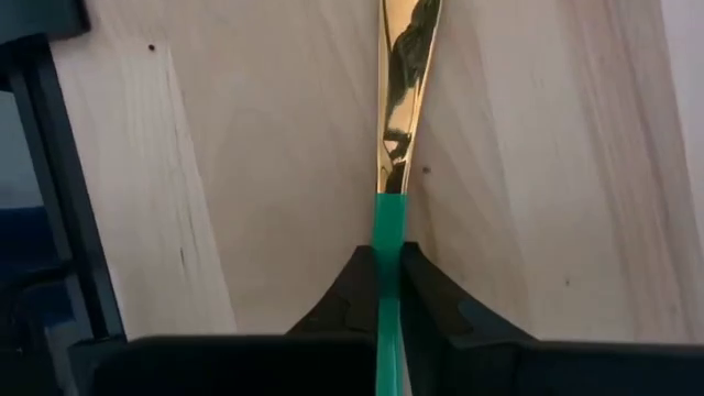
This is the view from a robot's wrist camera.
The direct distance between the knife near (387, 238) and pixel (376, 308) works out to 2.6 centimeters.
Measured in 3D, the distance from pixel (490, 328) to pixel (388, 188) is 4.1 centimeters.
The depth of the knife near (387, 238) is 9.1 centimeters.
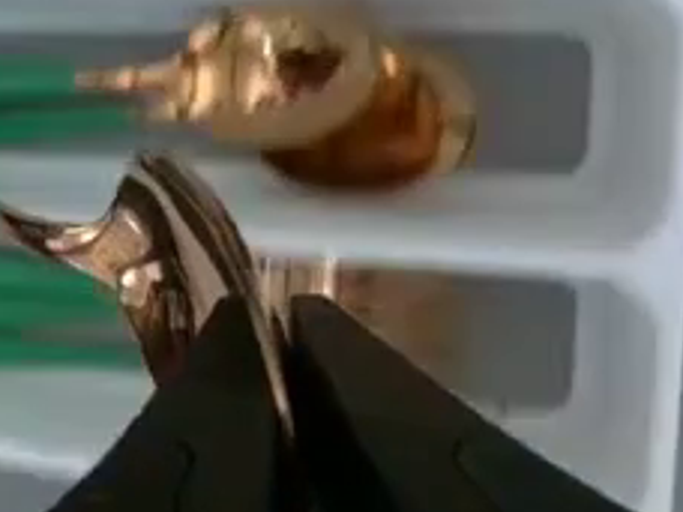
The direct distance between pixel (262, 453) and pixel (546, 49) works out to 18.4 centimeters.
Measured in 3D, the distance from pixel (115, 510) to pixel (85, 205) is 18.9 centimeters.
The depth of pixel (546, 49) is 23.5 centimeters.
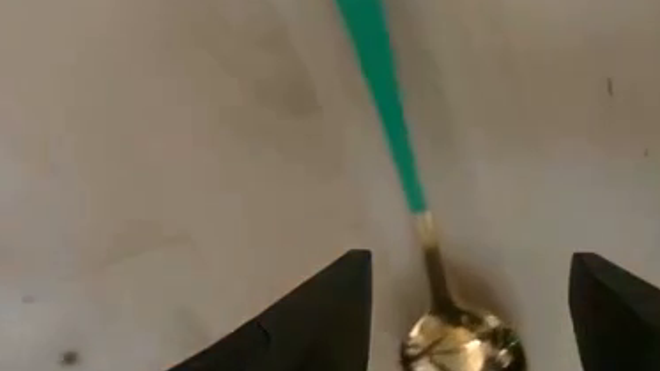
The direct distance between the teal-handled spoon near (365, 46) and the gold bowl near (460, 355) works out to 8.7 centimeters.
Measured in 3D, the distance from pixel (53, 189) to pixel (395, 122) is 9.5 centimeters.
The depth of the teal-handled spoon near (365, 46) is 13.4 centimeters.
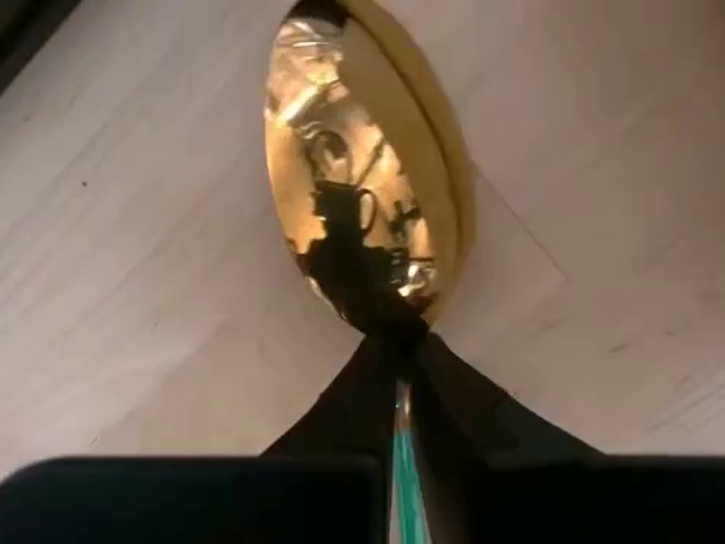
The direct distance between the spoon near (361, 166) and pixel (71, 222) works out to 6.0 centimeters.
Measured in 3D, the distance from pixel (70, 374) to pixel (188, 342) is 2.8 centimeters.
The depth of the spoon near (361, 166) is 8.6 centimeters.
